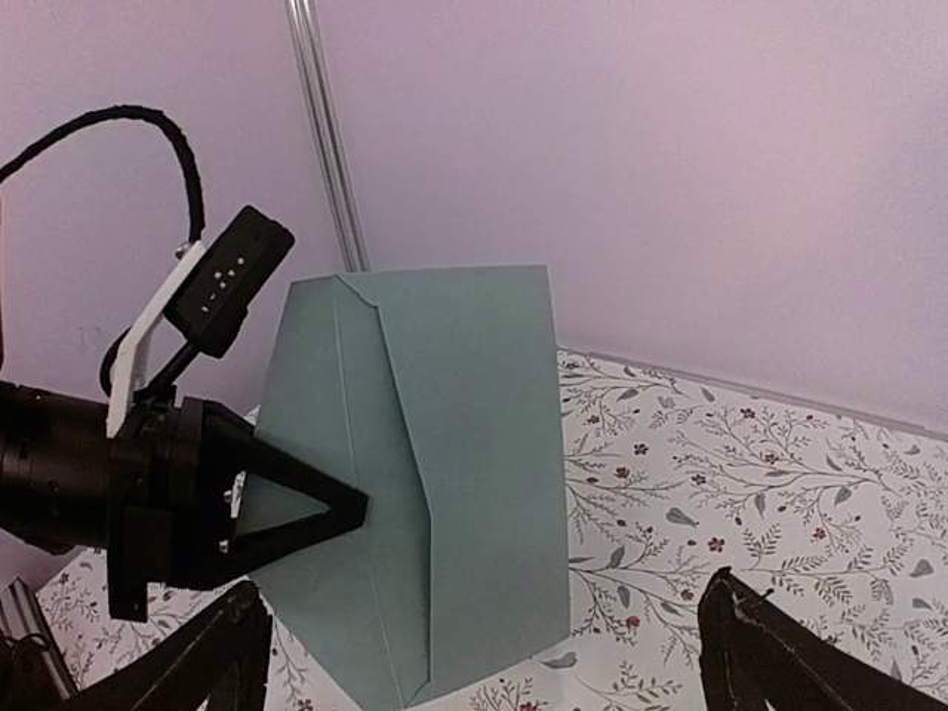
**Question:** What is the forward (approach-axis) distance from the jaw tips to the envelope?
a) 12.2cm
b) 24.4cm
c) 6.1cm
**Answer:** a)

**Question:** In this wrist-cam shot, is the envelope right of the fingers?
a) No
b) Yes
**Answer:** a)

